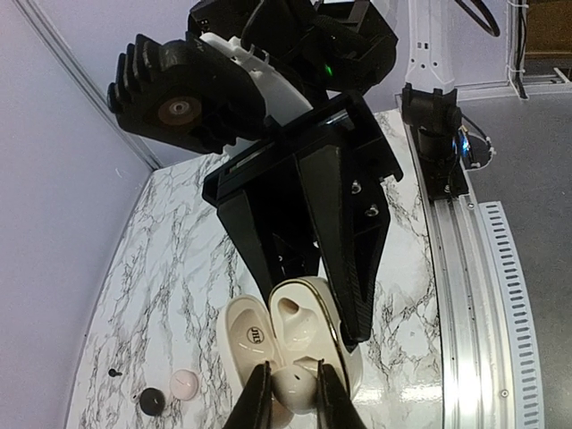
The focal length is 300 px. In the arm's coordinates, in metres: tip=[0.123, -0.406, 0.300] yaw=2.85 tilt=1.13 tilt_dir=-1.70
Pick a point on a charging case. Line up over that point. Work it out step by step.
Charging case: pixel (298, 334)
Where the gripper would land: (294, 377)
Error right in the picture ≈ 0.001 m
Error up in the picture ≈ 0.016 m
Picture right, in the arm's axes = (cos(yaw), sin(yaw)) = (cos(2.85), sin(2.85)) = (-0.958, 0.287)
Picture up, in the arm's axes = (-sin(yaw), cos(yaw)) = (-0.287, -0.958)
Move = error right * picture right + error up * picture up = 0.001 * (-0.958, 0.287) + 0.016 * (-0.287, -0.958) = (-0.006, -0.015) m
Target = tip + move = (0.123, -0.406) + (-0.006, -0.015) = (0.117, -0.421) m
Length of the move = sqrt((-0.006)^2 + (-0.015)^2) = 0.016 m
Lined up to begin with (within 0.02 m)? 0.016 < 0.02, so yes
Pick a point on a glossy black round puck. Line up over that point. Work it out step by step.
Glossy black round puck: pixel (152, 398)
Where the gripper would land: (294, 377)
Error right in the picture ≈ -0.345 m
Error up in the picture ≈ 0.007 m (measured parallel to the ground, though from here the point appears below the landing spot)
Picture right, in the arm's axes = (cos(yaw), sin(yaw)) = (cos(2.85), sin(2.85)) = (-0.958, 0.287)
Picture up, in the arm's axes = (-sin(yaw), cos(yaw)) = (-0.287, -0.958)
Move = error right * picture right + error up * picture up = -0.345 * (-0.958, 0.287) + 0.007 * (-0.287, -0.958) = (0.329, -0.106) m
Target = tip + move = (0.123, -0.406) + (0.329, -0.106) = (0.452, -0.512) m
Length of the move = sqrt(0.329^2 + (-0.106)^2) = 0.346 m
Lined up to begin with (within 0.02 m)? 0.346 >= 0.02, so no
